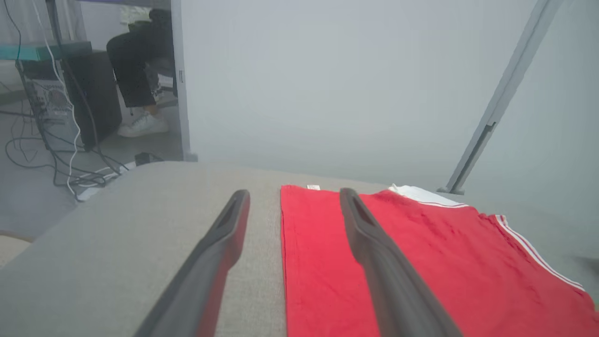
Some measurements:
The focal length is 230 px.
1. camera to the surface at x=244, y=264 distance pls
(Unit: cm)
28.3 cm
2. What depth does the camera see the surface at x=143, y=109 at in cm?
153.7 cm
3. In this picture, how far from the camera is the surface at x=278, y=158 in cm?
82.2 cm
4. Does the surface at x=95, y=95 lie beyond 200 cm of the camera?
no
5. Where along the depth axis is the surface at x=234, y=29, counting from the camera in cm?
63.5 cm
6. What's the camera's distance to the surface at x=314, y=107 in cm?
73.6 cm
